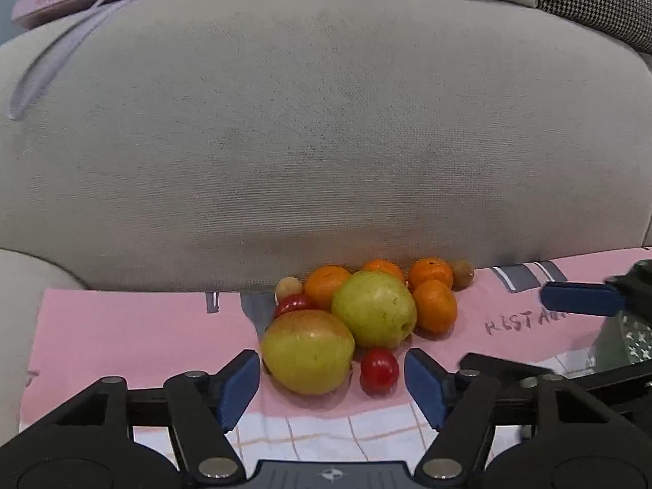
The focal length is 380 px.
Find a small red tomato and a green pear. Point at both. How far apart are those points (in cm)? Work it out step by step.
Small red tomato: at (379, 369), depth ~ 25.0 cm
Green pear: at (373, 308), depth ~ 26.4 cm
Offset in the image plane ~ 4.0 cm
Depth offset = 26.4 - 25.0 = 1.4 cm
Total distance = sqrt(offset in the image plane**2 + depth offset**2) = sqrt(4.0**2 + 1.4**2) = 4.2 cm
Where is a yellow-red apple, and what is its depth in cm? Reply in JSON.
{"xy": [307, 359], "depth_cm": 23.6}
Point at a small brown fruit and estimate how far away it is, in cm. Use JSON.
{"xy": [462, 275], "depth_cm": 33.0}
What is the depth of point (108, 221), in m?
0.28
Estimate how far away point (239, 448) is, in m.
0.21
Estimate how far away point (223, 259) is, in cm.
31.2
